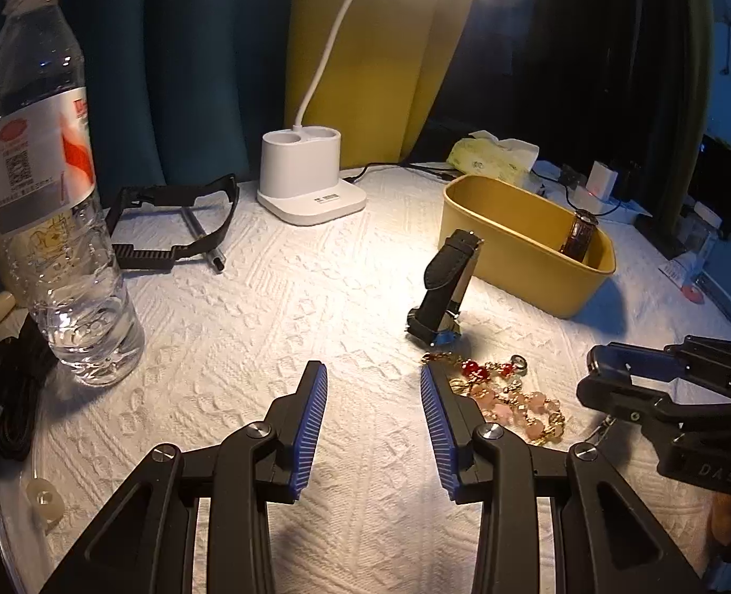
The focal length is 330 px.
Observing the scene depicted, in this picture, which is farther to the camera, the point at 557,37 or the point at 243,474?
the point at 557,37

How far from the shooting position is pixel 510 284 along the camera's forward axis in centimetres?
25.0

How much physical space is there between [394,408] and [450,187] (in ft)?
0.663

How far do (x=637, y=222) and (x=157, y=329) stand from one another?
69.3 centimetres

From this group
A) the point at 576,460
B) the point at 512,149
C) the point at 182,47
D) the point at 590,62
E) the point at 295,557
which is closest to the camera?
the point at 576,460

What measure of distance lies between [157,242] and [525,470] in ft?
1.014

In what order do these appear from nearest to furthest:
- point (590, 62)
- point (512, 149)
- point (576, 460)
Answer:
point (576, 460)
point (512, 149)
point (590, 62)

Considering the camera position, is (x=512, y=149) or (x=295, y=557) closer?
(x=295, y=557)

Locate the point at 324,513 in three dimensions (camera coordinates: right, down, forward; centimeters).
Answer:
(-1.9, 9.6, 12.0)

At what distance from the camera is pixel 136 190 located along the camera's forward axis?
26.0 cm

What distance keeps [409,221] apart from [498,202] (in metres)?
0.101

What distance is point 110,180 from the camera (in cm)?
26.6

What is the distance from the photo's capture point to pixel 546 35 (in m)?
0.669

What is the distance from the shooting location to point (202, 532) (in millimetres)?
101

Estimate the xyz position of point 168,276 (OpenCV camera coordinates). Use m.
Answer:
(-0.153, -0.014, 0.219)

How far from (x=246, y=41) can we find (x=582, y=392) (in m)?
0.435

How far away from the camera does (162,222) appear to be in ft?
0.910

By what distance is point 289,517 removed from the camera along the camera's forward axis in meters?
0.116

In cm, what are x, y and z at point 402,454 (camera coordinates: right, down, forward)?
(1.8, 7.8, 14.7)

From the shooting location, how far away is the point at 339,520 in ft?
0.388

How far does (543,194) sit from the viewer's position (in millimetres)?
438

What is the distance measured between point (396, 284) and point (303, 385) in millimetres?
156

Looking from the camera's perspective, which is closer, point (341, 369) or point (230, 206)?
point (341, 369)
